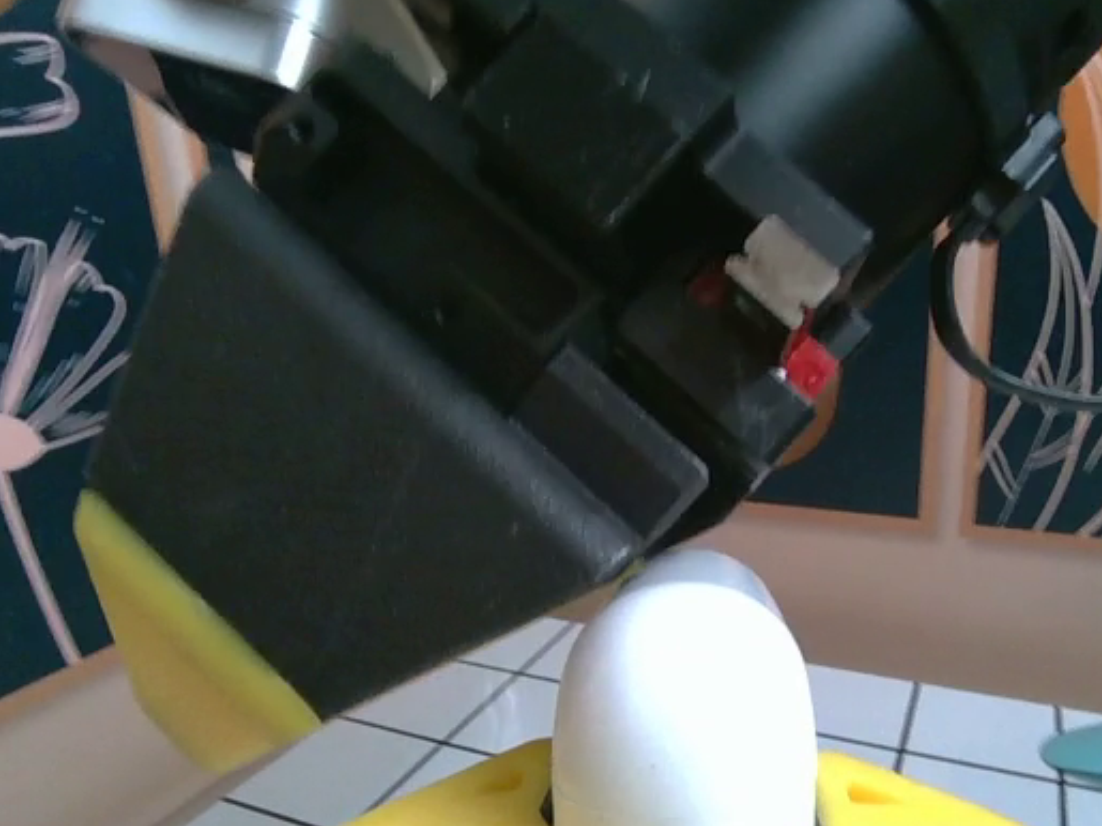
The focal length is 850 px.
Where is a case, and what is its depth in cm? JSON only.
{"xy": [687, 760], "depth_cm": 6.0}
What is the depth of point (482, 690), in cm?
65.4
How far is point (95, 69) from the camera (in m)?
0.466
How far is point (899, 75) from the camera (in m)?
0.102
